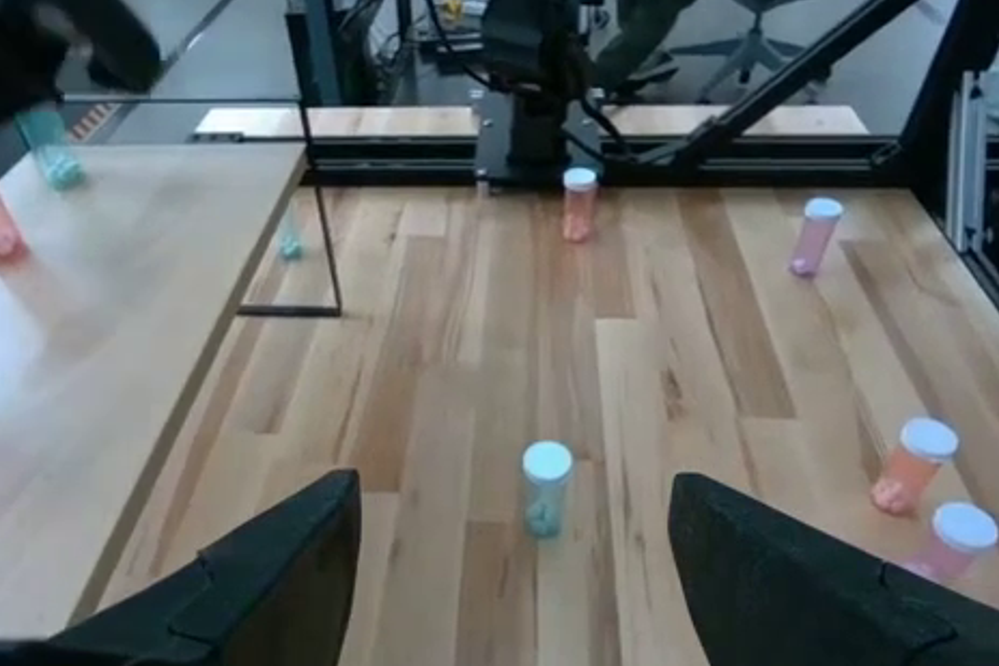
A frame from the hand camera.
**Question:** Would the NumPy slice img[:, img.shape[1] // 2:] include the cap at <926, 436>?
A. yes
B. no
**Answer:** A

**Question:** If you stood in front of the camera facing into its lens, which hand would be on the side of the cap at <926, 436>: right or left?
A. right
B. left
**Answer:** B

**Question:** Which way should the pink white-capped bottle at <965, 537> slide to reach the nearer side edge of the photo, right or left?
A. right
B. left
**Answer:** A

**Question:** Should a rope on the pink white-capped bottle at <965, 537> be pulled leftwards to centre it in the frame?
A. no
B. yes
**Answer:** B

